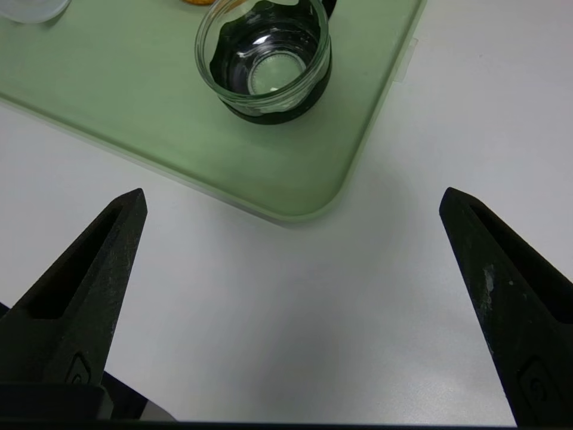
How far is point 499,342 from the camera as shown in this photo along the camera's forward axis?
0.090 meters

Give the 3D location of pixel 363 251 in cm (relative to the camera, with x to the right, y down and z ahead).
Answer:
(4.6, 2.2, 23.7)

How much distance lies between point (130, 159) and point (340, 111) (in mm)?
153

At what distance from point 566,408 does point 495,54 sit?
0.229 meters

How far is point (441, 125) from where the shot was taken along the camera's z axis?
0.241 m

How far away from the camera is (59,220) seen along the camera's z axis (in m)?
0.281

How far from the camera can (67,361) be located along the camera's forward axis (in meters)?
0.068

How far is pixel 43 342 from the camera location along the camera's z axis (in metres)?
0.064

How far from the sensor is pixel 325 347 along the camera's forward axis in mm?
232

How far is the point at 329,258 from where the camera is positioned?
240 millimetres

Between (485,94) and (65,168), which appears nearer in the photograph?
(485,94)

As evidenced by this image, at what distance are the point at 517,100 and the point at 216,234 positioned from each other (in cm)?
19.9

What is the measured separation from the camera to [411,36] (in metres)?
0.253

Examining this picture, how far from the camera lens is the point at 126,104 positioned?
284mm

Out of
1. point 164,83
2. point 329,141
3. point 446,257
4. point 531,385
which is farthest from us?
point 164,83

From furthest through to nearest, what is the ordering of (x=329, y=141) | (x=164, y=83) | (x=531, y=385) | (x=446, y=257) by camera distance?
(x=164, y=83) → (x=329, y=141) → (x=446, y=257) → (x=531, y=385)

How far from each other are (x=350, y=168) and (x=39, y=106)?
0.253 meters

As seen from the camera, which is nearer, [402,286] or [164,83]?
[402,286]

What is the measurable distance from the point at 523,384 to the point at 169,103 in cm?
26.4

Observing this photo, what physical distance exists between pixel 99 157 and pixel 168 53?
0.308ft

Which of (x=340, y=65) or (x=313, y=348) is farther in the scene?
(x=340, y=65)

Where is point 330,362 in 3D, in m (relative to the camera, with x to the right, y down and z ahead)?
(0.026, 0.087, 0.231)

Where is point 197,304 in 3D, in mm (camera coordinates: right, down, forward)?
(-59, 59, 251)
